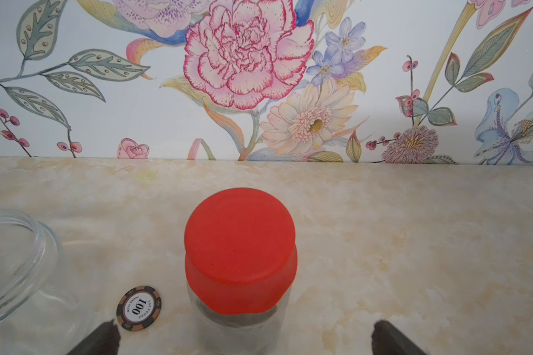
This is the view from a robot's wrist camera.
If the poker chip at pixel (139, 308) and the red-capped jar swapped places, would the poker chip at pixel (139, 308) end up farther left in the picture?

no

To tow the poker chip at pixel (139, 308) farther from the red-capped jar, which way should the robot drag it, right or left?

left

